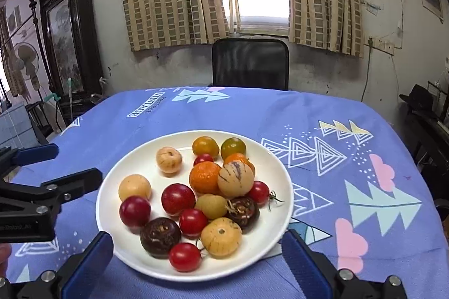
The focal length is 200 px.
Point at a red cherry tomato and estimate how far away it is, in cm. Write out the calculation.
Pixel: (185, 257)
Opposite edges: (168, 257), (201, 257)
Size in pixels = 201 - 168 = 33 px
Actual size ≈ 3.1 cm
Distance from the camera = focal length * actual size / size in pixels = 200 * 3.1 / 33 = 18.8 cm
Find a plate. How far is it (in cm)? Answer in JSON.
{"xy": [141, 156], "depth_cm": 32.8}
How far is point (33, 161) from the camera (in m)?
0.165
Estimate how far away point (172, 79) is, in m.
1.373
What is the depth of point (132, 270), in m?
0.207
